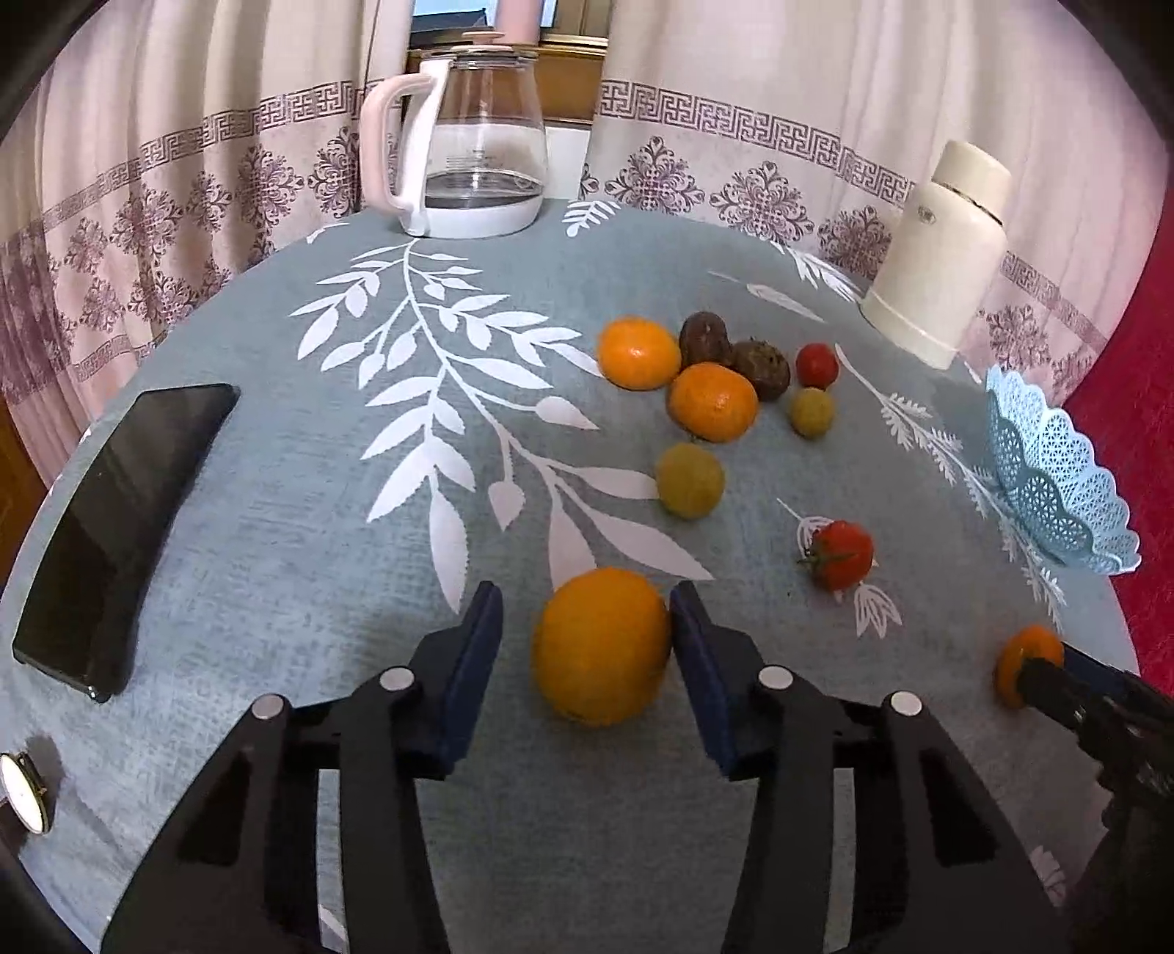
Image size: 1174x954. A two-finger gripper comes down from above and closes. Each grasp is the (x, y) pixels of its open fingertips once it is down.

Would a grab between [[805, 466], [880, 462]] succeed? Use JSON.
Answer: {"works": false, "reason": "misses"}

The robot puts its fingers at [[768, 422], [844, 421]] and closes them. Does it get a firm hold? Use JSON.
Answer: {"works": true}

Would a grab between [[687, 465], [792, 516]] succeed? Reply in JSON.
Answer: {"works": false, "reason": "finger_hits_object"}

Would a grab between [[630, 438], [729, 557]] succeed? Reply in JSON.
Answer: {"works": true}

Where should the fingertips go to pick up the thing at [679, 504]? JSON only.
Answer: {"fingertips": [[628, 463], [741, 517]]}

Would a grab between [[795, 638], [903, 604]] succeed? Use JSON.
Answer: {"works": false, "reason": "misses"}

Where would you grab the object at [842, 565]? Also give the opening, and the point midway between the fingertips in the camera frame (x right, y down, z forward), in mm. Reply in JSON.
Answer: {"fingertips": [[824, 521], [836, 612]], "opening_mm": 45, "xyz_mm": [98, 33, 158]}

